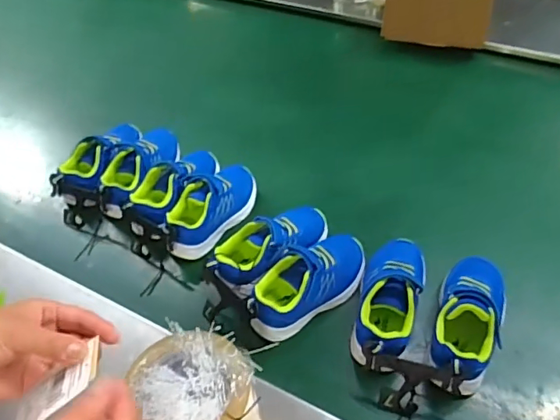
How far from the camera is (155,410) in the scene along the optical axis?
1.263 feet

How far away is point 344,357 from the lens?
55.9 centimetres

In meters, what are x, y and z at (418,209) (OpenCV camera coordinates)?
(0.219, -0.001, 0.770)

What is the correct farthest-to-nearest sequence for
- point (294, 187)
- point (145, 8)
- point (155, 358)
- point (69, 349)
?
point (145, 8)
point (294, 187)
point (155, 358)
point (69, 349)

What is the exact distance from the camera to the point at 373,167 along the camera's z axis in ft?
2.735

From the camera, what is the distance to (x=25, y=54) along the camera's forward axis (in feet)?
3.476

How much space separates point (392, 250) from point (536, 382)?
21.2 centimetres

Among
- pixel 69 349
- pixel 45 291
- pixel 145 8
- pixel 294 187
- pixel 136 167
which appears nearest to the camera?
pixel 69 349

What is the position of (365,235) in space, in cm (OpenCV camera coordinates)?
(13.8, 4.1, 79.4)

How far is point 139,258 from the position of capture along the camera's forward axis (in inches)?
27.21

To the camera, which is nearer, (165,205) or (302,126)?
(165,205)

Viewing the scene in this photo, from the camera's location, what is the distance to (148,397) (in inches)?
15.36

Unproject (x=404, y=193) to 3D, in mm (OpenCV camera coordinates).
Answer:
(202, -28, 791)

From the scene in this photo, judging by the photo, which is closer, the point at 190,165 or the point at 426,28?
the point at 190,165

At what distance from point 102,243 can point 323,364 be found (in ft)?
1.174

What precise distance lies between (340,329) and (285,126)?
45.8 cm

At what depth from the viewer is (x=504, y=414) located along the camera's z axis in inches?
20.38

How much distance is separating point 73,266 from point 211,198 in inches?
8.28

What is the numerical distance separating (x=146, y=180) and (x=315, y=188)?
0.949 ft

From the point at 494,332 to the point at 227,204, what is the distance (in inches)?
14.53

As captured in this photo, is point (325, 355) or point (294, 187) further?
point (294, 187)

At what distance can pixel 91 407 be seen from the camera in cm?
30.3

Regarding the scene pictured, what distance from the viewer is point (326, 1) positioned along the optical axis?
1132 millimetres
